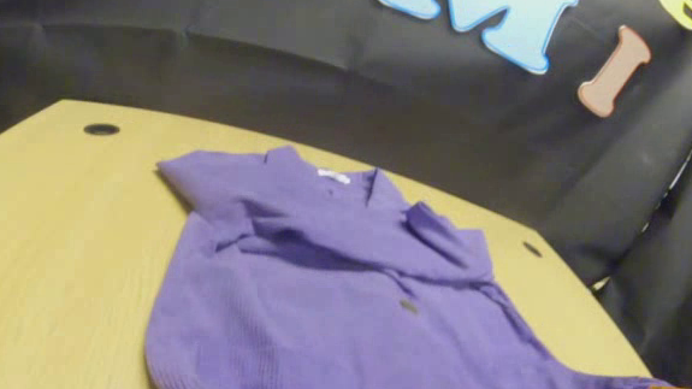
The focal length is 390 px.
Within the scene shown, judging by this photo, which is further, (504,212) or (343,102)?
(504,212)

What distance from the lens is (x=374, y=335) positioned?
0.311 metres

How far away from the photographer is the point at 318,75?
2.357ft

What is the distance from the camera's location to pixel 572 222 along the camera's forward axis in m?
0.919

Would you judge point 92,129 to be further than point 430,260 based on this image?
Yes

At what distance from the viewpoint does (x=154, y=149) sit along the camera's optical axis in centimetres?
53.3

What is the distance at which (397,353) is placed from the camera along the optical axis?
0.301 metres

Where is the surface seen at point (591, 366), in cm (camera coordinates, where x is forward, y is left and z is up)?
(39.7, -34.4, -23.3)

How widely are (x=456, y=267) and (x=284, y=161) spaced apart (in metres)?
0.298

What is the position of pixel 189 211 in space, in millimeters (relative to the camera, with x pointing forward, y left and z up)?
(402, 171, -15)

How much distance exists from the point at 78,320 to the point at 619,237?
49.21 inches

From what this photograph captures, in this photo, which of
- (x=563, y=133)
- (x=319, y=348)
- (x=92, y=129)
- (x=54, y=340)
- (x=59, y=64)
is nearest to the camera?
(x=54, y=340)

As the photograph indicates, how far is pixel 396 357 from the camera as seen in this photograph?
296 millimetres

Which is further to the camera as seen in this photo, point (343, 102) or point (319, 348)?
point (343, 102)

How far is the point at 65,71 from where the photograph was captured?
62.7cm

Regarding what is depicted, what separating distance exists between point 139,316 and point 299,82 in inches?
23.39

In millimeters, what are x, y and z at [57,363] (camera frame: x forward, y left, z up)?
(173, 188, -109)

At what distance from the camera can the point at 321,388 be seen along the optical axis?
234 mm

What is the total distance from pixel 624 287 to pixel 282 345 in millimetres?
937

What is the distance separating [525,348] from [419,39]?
25.10 inches

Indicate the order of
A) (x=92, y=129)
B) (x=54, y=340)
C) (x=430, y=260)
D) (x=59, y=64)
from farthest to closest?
(x=59, y=64), (x=92, y=129), (x=430, y=260), (x=54, y=340)

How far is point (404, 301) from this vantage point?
1.233 ft

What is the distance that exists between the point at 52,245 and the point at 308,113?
0.561 meters
